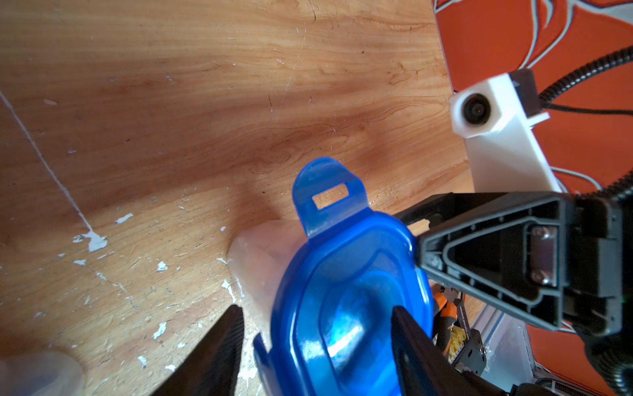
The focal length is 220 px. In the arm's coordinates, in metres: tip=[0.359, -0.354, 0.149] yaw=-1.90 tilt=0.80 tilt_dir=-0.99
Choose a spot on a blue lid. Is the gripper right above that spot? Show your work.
Blue lid: pixel (341, 294)
Where the gripper would land: (320, 317)
Offset right in the picture ~ 0.008 m
Offset up in the picture ~ 0.009 m
Picture right, in the arm's axes = (cos(yaw), sin(yaw)) = (cos(-1.90), sin(-1.90)) = (-0.323, -0.946)
Picture up, in the arm's axes = (-sin(yaw), cos(yaw)) = (0.946, -0.323)
Move = offset right * picture right + offset up * picture up = 0.008 * (-0.323, -0.946) + 0.009 * (0.946, -0.323) = (0.006, -0.010) m
New position = tip + move = (0.359, -0.354) + (0.006, -0.010) = (0.365, -0.364) m
Distance to move = sqrt(0.006**2 + (-0.010)**2) = 0.012 m
Lined up (within 0.02 m)? 0.012 < 0.02, so yes
